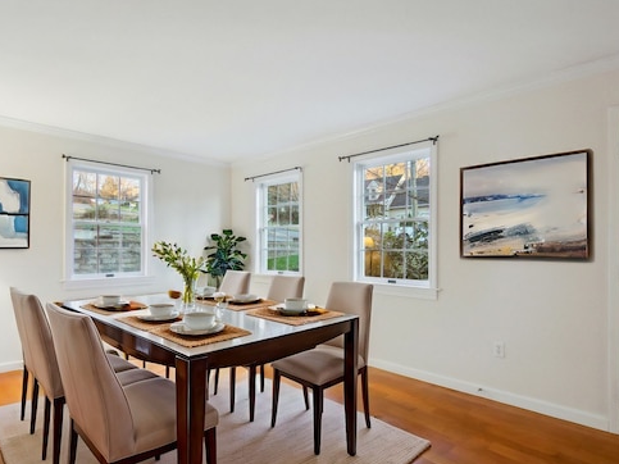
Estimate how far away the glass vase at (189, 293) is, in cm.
231.2
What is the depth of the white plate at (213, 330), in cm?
182.6
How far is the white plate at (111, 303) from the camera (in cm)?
250.2
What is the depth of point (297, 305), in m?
2.373
